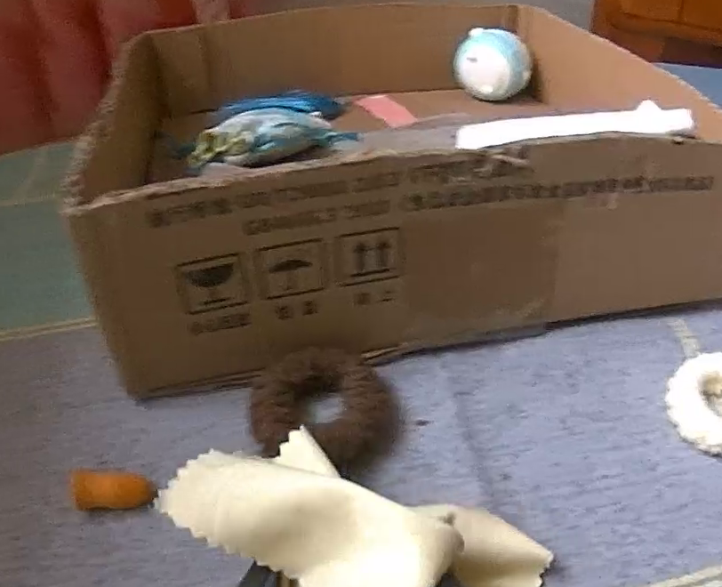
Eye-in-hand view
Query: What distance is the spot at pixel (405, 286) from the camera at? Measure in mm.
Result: 214 mm
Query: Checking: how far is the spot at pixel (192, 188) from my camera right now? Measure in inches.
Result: 6.9 in
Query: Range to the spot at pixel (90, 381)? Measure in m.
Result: 0.225 m
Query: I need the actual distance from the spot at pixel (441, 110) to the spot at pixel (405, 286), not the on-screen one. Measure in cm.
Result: 21.8 cm
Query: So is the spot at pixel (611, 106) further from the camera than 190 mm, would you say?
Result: yes
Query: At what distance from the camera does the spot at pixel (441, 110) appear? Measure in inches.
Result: 15.7 in
